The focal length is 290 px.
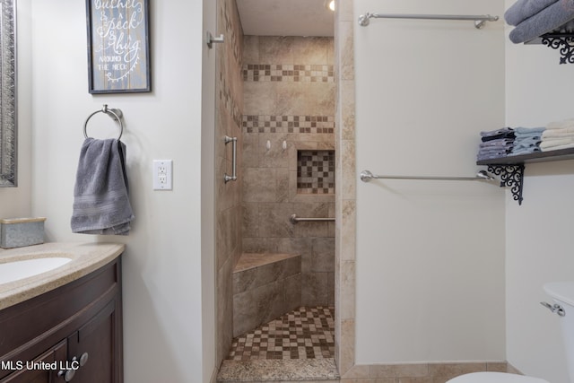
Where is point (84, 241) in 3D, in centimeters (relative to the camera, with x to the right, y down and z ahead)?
(-89, 22, 128)

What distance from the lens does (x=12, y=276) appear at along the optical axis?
1.04 metres

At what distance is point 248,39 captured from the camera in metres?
2.87

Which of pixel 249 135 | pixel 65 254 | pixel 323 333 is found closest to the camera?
pixel 65 254

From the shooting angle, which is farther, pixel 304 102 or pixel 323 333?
pixel 304 102

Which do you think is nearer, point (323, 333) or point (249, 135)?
point (323, 333)

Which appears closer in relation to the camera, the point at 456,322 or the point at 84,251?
the point at 84,251

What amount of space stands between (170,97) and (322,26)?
1991 mm

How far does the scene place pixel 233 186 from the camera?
231 centimetres

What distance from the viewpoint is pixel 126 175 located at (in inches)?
48.7

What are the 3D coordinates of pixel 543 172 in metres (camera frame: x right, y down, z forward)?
(1.23, -0.09, 1.39)

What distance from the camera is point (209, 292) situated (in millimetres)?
1442

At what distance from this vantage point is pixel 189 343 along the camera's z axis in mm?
1297

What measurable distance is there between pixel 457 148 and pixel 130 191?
170cm

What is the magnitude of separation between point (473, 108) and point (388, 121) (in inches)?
19.1

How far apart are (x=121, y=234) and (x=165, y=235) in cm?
17

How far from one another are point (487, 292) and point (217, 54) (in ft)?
6.60

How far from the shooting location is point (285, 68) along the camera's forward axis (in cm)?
288

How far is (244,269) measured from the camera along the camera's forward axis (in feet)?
7.30

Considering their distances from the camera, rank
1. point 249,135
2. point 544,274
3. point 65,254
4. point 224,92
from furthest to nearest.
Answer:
point 249,135, point 224,92, point 544,274, point 65,254

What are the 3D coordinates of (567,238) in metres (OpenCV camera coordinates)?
(1.24, 0.21, 1.28)

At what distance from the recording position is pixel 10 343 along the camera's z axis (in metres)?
0.70

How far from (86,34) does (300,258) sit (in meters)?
2.27
